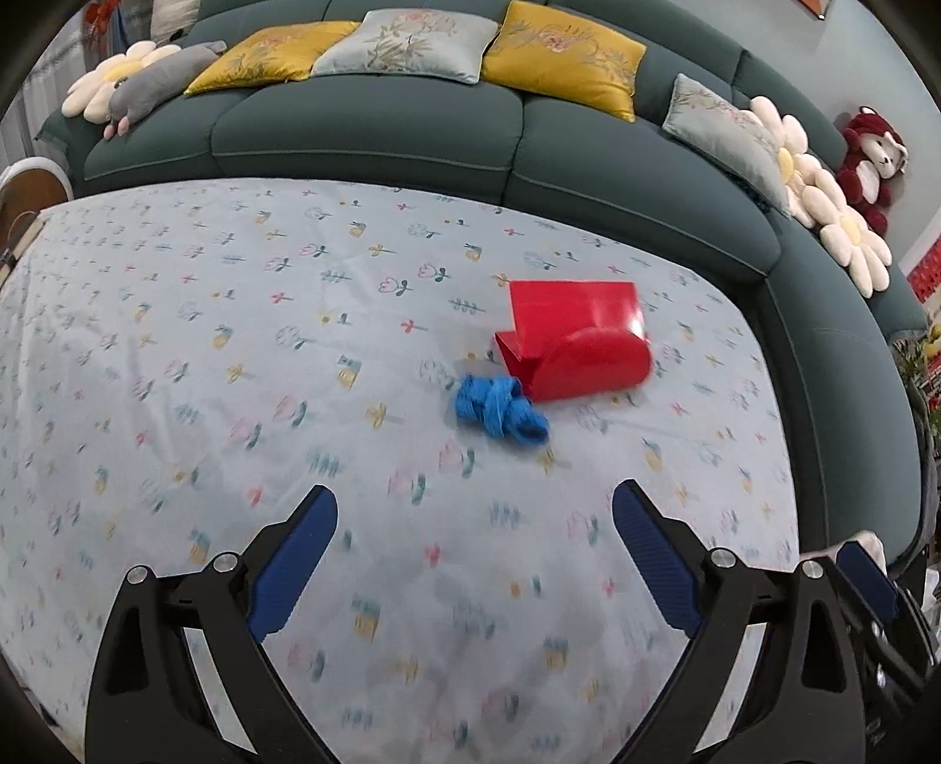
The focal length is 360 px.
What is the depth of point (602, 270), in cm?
28.8
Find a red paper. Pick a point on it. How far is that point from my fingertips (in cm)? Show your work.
Where the fingertips would meet: pixel (471, 476), depth ≈ 13.1 cm
Red paper: pixel (576, 341), depth ≈ 19.0 cm
Ahead = object depth − fingertip depth = 19.0 − 13.1 = 5.9 cm
Right of the fingertips ≈ 5.7 cm
Down from the fingertips ≈ -5.7 cm
Straight-line distance = √(ahead² + right² + down²) = √(5.9² + 5.7² + (-5.7)²) = 10.0 cm
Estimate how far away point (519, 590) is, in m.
0.158
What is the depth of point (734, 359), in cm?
26.9
